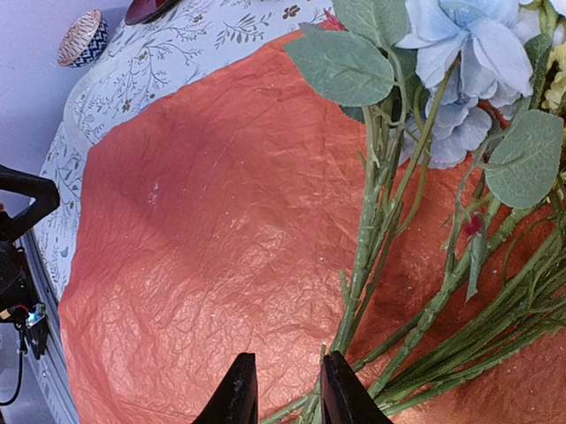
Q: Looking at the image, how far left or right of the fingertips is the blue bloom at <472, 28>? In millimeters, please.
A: Around 65 millimeters to the right.
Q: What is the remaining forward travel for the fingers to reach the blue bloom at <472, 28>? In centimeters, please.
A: Approx. 3.6 centimeters.
